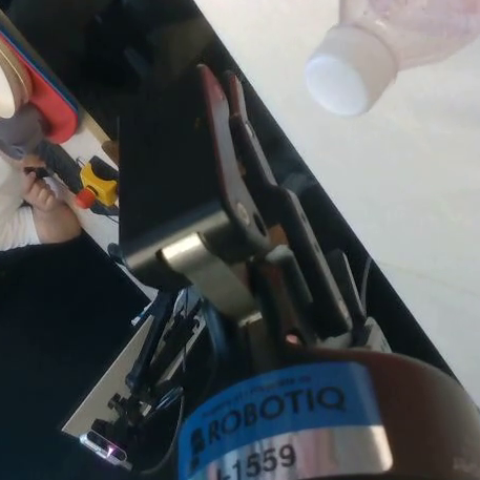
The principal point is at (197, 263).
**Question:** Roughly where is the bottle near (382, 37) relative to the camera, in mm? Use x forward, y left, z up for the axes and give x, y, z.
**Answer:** (258, -74, 90)

